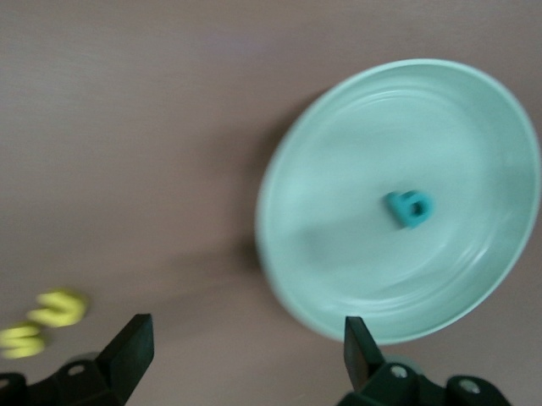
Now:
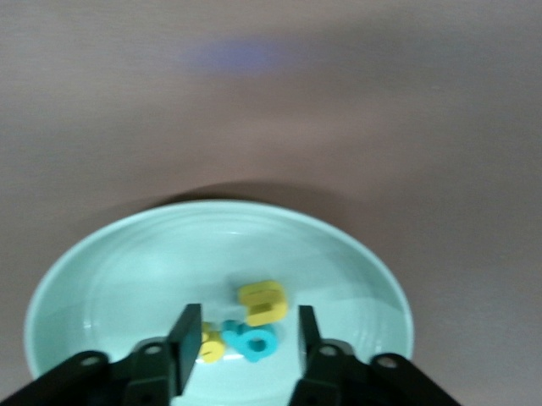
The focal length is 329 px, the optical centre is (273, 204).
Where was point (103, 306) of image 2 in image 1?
[302, 178]
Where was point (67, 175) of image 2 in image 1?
[288, 64]
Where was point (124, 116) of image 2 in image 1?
[336, 16]
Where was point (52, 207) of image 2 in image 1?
[271, 93]
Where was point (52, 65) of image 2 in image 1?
out of view
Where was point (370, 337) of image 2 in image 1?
[500, 197]
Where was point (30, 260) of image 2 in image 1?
[242, 143]
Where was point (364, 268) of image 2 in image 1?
[502, 124]
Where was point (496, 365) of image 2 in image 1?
out of view
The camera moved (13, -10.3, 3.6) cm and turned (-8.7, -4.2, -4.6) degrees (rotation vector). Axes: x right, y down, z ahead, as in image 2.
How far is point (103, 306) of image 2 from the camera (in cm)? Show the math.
In image 1: (302, 178)
Lens distortion: small
Without the rotation = (302, 178) rotated by (8.7, 4.2, 4.6) degrees = (332, 130)
Parallax in x = 332 - 103 = 229 px
Pixels from centre = 332 - 273 = 59 px
Depth = (focal length * move right - pixels from centre * move ahead) / parallax = (329 * 13 - 59 * 3.6) / 229 = (4277 - 212.4) / 229 = 4064.6 / 229 = 17.7 cm
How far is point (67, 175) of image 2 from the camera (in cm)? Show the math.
In image 1: (288, 64)
Lens distortion: small
Without the rotation = (288, 64) rotated by (8.7, 4.2, 4.6) degrees = (329, 2)
Parallax in x = 329 - 67 = 262 px
Pixels from centre = 329 - 273 = 56 px
Depth = (focal length * move right - pixels from centre * move ahead) / parallax = (329 * 13 - 56 * 3.6) / 262 = (4277 - 201.6) / 262 = 4075.4 / 262 = 15.6 cm
